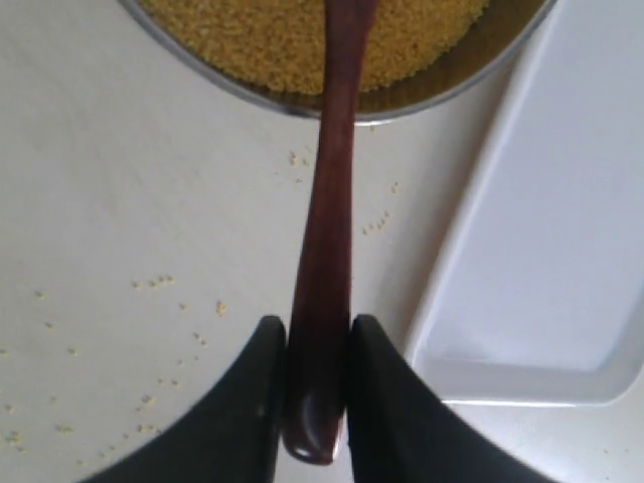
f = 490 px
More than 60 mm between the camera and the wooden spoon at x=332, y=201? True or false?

True

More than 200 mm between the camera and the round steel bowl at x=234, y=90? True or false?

False

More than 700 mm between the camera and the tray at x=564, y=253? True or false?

False

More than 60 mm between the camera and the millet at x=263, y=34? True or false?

True

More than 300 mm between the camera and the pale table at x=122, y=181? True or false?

False

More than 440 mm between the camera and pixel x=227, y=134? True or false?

False

